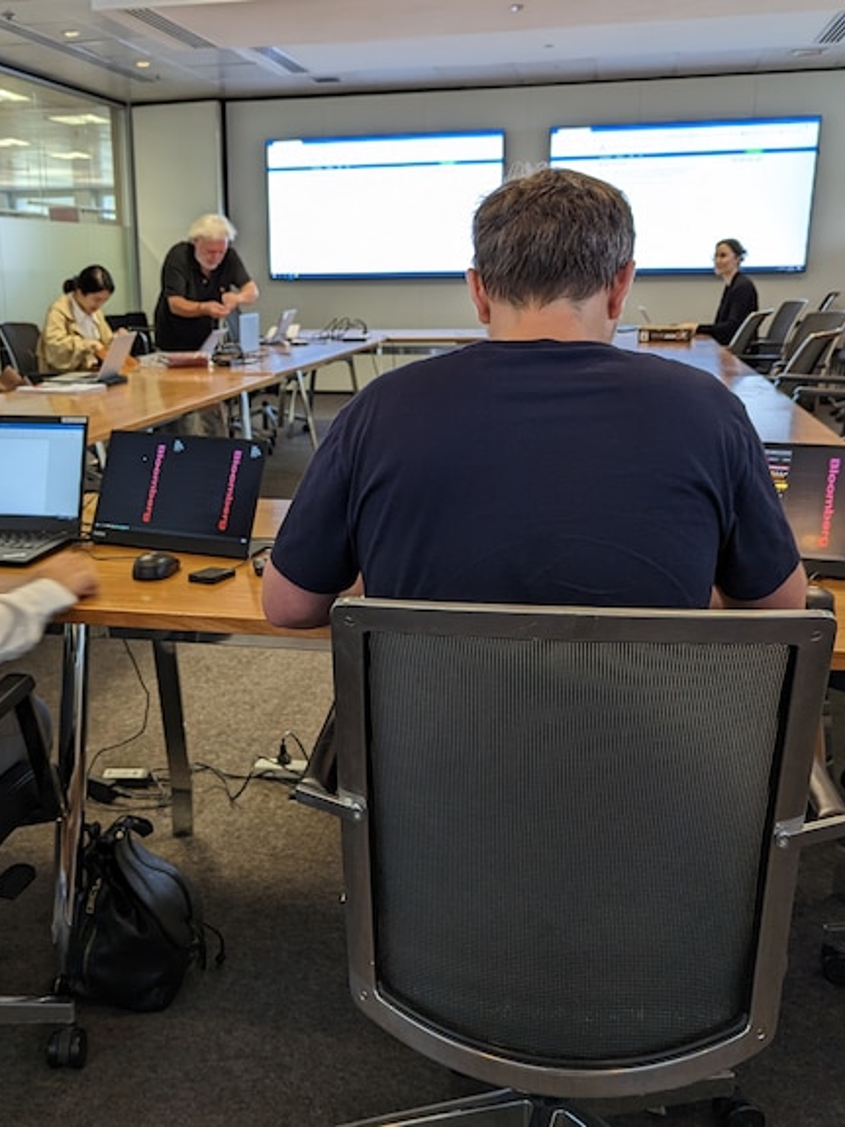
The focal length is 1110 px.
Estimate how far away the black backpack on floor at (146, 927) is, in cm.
187.1
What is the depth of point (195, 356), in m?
5.629
